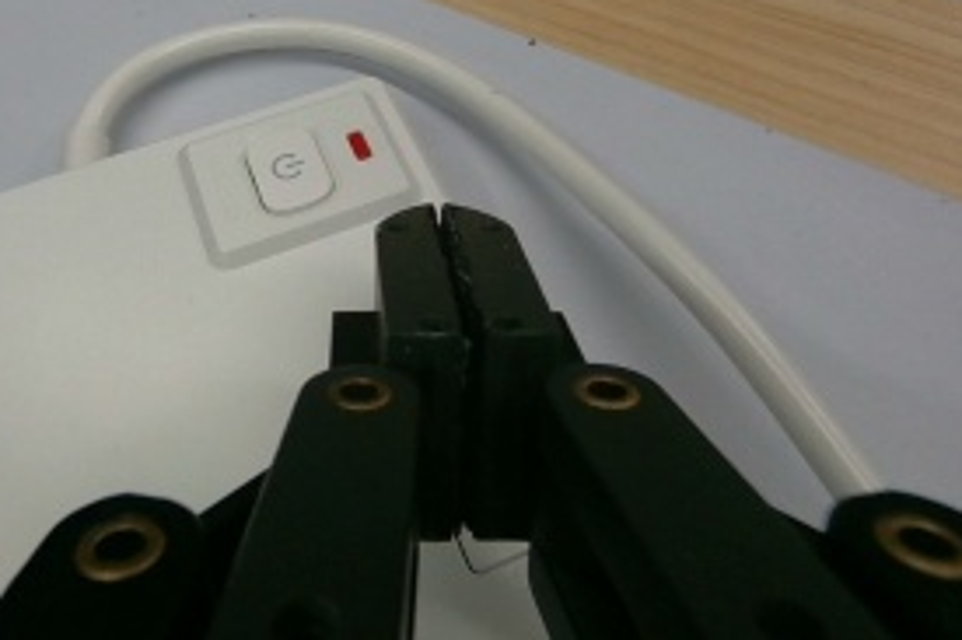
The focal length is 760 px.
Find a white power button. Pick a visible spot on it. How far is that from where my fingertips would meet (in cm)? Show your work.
Where the fingertips would meet: pixel (433, 264), depth ≈ 11.2 cm
White power button: pixel (288, 169), depth ≈ 13.8 cm
Ahead = object depth − fingertip depth = 13.8 − 11.2 = 2.6 cm
Right of the fingertips ≈ -2.4 cm
Down from the fingertips ≈ -1.6 cm
Total distance = √(ahead² + right² + down²) = √(2.6² + (-2.4)² + (-1.6)²) = 3.9 cm
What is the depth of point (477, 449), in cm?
7.9
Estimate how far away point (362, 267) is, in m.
0.13
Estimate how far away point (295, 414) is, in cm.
6.9
